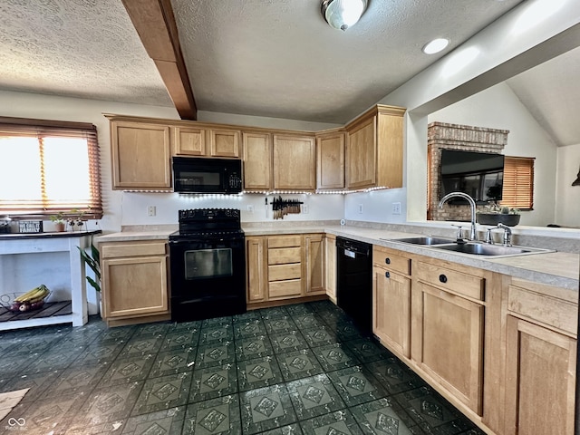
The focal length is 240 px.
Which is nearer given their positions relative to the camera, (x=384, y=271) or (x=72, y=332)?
(x=384, y=271)

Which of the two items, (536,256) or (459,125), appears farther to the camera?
(459,125)

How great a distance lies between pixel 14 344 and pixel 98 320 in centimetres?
60

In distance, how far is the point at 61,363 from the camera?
1.86m

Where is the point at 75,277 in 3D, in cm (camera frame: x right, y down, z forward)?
(-219, 62, 248)

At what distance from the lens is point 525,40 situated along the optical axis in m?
1.48

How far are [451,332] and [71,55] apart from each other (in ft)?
11.0

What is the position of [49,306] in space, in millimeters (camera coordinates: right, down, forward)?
(-2587, 960, 2604)

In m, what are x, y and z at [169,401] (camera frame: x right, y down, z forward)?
(-0.74, 1.13, 1.49)

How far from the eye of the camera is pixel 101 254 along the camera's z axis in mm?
2354

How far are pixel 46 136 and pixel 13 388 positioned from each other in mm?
2390

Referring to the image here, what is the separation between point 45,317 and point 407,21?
4025mm

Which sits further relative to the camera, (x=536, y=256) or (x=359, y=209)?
(x=359, y=209)

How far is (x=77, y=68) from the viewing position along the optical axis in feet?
7.02

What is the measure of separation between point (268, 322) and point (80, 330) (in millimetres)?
1848

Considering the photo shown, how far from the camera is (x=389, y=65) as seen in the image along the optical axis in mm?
2156

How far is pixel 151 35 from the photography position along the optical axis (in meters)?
1.51

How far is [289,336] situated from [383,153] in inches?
77.7

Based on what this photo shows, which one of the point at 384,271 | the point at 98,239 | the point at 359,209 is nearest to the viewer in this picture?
the point at 384,271

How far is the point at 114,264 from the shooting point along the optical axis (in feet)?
7.82

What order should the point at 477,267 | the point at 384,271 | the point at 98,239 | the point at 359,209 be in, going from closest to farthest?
the point at 477,267 < the point at 384,271 < the point at 98,239 < the point at 359,209

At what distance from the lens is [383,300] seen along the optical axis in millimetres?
1944

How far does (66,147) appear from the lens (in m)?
2.68
